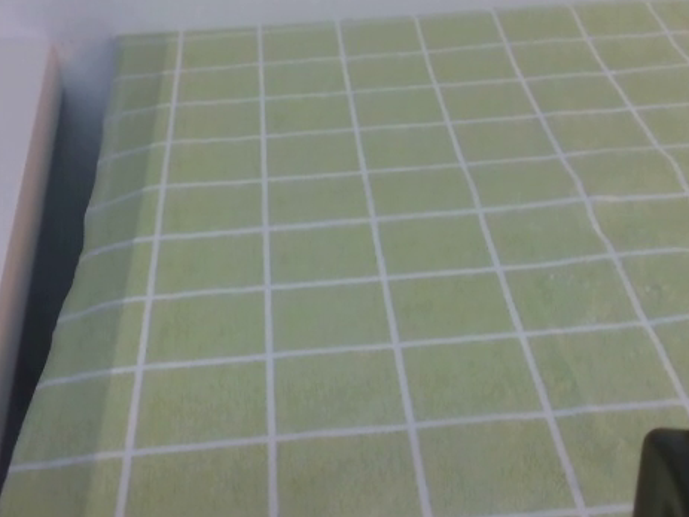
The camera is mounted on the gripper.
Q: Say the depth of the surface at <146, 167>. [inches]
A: 18.0 in
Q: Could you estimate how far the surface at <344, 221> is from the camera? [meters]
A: 0.411 m
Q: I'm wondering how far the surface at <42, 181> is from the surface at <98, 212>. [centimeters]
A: 6.4 cm
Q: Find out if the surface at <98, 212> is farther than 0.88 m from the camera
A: no
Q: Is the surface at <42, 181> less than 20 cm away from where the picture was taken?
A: no
